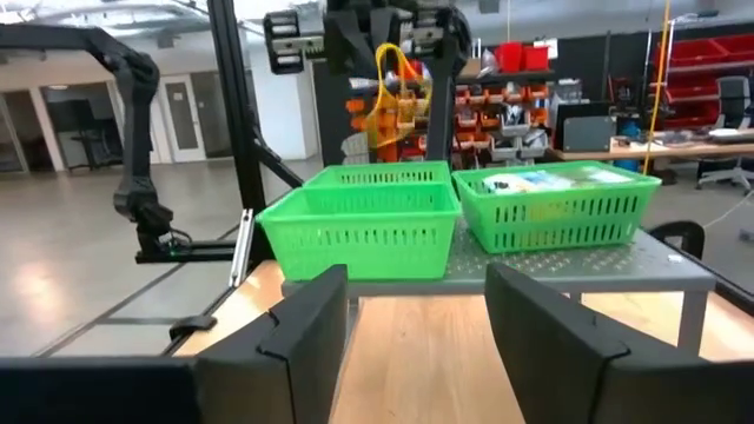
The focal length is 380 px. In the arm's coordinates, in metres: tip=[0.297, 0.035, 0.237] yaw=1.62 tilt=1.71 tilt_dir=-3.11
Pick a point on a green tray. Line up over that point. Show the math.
Green tray: at (580, 217)
Where the gripper would land: below the image
Offset right in the image ~ 0.154 m
Offset up in the image ~ 0.202 m
Image right, in the arm's axes = (cos(yaw), sin(yaw)) = (cos(1.62), sin(1.62)) = (-0.049, 0.999)
Image up, in the arm's axes = (-sin(yaw), cos(yaw)) = (-0.999, -0.049)
Move = offset right * image right + offset up * image up = 0.154 * (-0.049, 0.999) + 0.202 * (-0.999, -0.049) = (-0.209, 0.144) m
Goal = tip + move = (0.297, 0.035) + (-0.209, 0.144) = (0.088, 0.179) m
Distance to move = sqrt((-0.209)**2 + 0.144**2) = 0.254 m
Already lined up (within 0.02 m)? 0.254 >= 0.02, so no
